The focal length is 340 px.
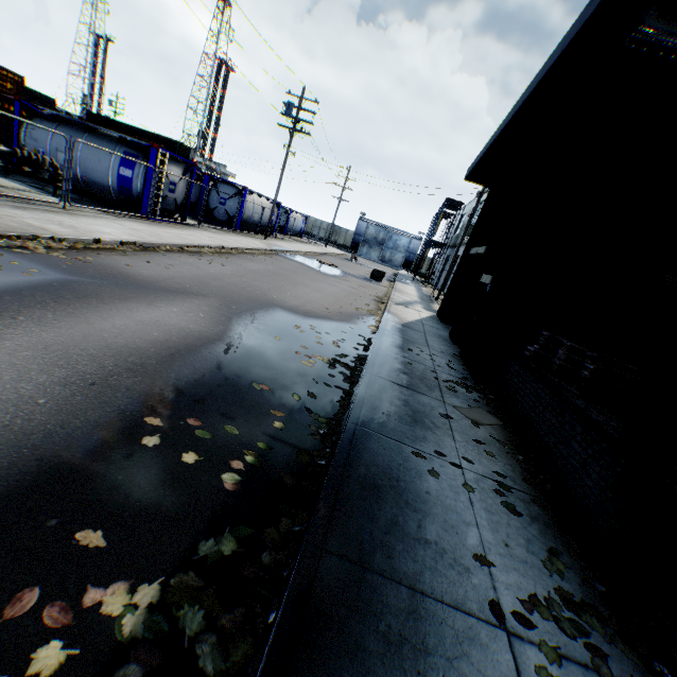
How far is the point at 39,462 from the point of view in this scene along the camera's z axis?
256cm

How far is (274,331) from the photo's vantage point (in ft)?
23.3

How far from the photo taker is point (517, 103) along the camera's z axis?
728 cm

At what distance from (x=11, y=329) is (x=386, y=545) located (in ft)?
15.8

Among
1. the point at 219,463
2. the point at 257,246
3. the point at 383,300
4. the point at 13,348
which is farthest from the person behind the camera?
the point at 257,246

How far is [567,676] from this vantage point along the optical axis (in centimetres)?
214

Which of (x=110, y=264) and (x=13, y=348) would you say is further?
(x=110, y=264)

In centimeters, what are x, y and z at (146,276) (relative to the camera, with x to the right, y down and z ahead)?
(-438, -143, 778)

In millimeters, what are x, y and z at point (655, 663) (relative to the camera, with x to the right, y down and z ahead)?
(2232, 2289, 2390)

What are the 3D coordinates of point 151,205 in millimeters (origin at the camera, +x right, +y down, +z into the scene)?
(-7950, -5669, 14442)

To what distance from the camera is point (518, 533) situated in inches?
129

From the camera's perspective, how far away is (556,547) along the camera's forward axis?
3.27 m

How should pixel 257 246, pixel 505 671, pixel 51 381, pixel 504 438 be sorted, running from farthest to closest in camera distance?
pixel 257 246
pixel 504 438
pixel 51 381
pixel 505 671

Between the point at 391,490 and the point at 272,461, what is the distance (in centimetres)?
120

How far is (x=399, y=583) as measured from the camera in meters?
2.36

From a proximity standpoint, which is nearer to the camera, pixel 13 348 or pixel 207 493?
pixel 207 493

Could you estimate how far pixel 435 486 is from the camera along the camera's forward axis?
3.54 metres

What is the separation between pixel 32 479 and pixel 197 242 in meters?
12.6

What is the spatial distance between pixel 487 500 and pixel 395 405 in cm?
180

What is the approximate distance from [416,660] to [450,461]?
7.85 feet

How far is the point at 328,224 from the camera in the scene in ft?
198

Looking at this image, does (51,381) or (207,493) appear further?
(51,381)

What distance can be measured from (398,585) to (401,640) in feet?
1.13
